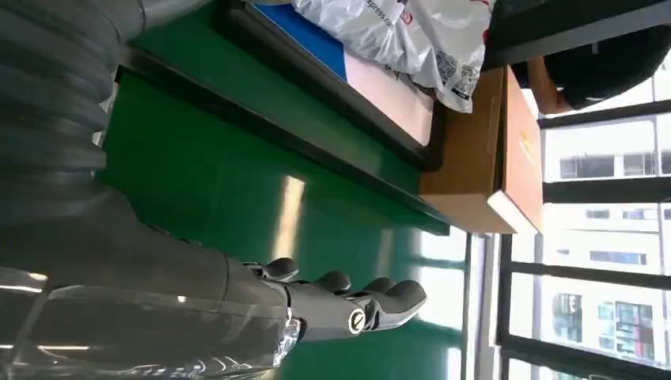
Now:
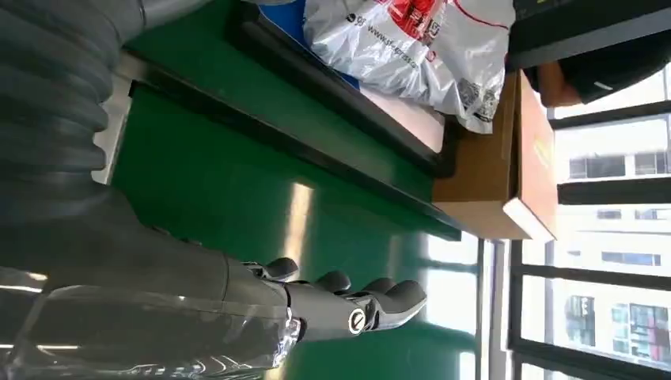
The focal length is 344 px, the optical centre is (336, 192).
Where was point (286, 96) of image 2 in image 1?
[274, 86]
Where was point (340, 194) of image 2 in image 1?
[328, 186]
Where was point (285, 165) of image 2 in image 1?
[274, 157]
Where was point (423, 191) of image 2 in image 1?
[410, 183]
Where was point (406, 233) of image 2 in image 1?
[395, 228]
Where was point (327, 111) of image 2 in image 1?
[315, 102]
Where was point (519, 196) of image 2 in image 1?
[503, 189]
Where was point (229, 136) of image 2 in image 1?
[216, 125]
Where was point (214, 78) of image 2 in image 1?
[201, 66]
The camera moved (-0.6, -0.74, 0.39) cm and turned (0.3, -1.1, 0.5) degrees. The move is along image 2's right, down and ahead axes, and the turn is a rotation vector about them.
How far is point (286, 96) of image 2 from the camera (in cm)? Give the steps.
In image 1: (274, 86)
Lens distortion: small
Without the rotation = (274, 86) rotated by (-0.3, 1.1, -0.5) degrees = (280, 89)
Parallax in y = 89 - 96 = -7 px, too small to triangulate
Depth: about 29.5 cm
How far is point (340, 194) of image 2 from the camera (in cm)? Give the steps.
In image 1: (328, 186)
Lens distortion: small
Without the rotation = (328, 186) rotated by (-0.3, 1.1, -0.5) degrees = (335, 188)
Parallax in y = 188 - 194 = -6 px, too small to triangulate
Depth: about 40.9 cm
